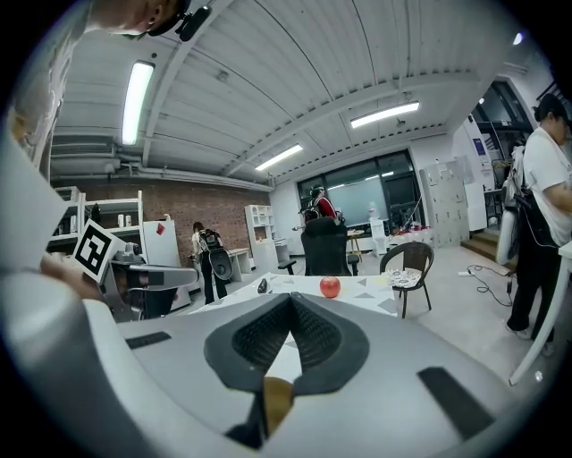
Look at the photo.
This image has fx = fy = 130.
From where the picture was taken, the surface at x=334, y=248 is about 4.3 ft away.
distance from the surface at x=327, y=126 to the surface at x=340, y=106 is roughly 2.5 ft
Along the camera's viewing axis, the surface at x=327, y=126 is 7.6 ft out.
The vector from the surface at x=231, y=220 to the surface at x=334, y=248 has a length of 10.0 ft.
